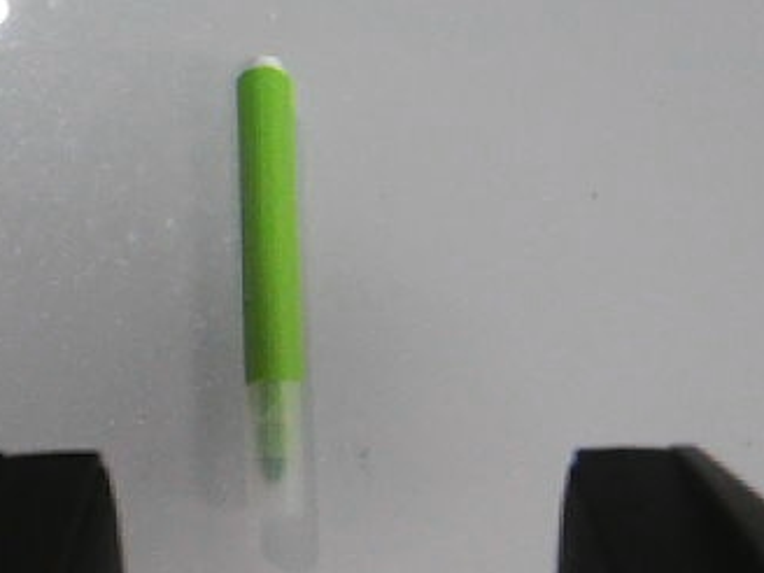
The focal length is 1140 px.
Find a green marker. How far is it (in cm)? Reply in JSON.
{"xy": [264, 92], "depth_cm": 33.8}
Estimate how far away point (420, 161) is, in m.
0.346
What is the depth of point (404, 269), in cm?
33.5
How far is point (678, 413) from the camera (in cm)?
32.5
